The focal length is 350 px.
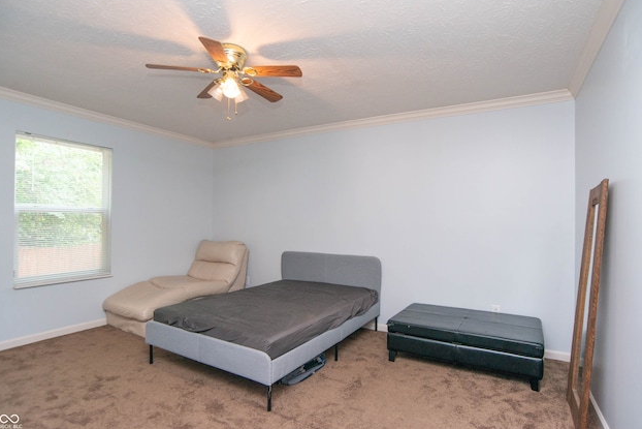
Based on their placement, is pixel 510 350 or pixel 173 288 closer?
pixel 510 350

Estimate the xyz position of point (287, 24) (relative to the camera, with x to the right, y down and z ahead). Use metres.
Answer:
(-0.22, -1.22, 2.24)

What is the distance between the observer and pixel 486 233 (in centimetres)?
363

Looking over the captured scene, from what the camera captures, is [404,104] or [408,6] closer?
[408,6]

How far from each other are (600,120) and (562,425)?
2.10 m

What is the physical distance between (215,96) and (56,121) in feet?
8.07

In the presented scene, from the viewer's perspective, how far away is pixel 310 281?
453 centimetres

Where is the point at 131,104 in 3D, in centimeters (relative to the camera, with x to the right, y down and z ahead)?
(-207, -120, 381)

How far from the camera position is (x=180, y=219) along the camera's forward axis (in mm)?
5228

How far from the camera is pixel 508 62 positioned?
274 cm

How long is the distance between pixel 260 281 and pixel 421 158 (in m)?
2.88

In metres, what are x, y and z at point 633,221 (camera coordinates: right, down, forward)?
(1.66, 0.04, 1.86)

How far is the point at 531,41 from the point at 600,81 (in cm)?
58

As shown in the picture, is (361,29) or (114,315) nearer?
(361,29)

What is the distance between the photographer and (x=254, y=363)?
2.43m

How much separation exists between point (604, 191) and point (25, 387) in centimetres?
435

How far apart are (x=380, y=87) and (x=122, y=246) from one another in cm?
368

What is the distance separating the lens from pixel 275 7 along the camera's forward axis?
2.06 metres

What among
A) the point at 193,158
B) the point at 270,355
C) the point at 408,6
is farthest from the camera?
the point at 193,158

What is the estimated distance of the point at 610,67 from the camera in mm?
2228

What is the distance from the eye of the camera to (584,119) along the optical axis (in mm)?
2948

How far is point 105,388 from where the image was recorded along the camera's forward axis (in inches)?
107

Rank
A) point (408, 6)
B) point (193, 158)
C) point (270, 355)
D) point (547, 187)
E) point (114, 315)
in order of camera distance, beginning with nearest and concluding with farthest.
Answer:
point (408, 6) → point (270, 355) → point (547, 187) → point (114, 315) → point (193, 158)
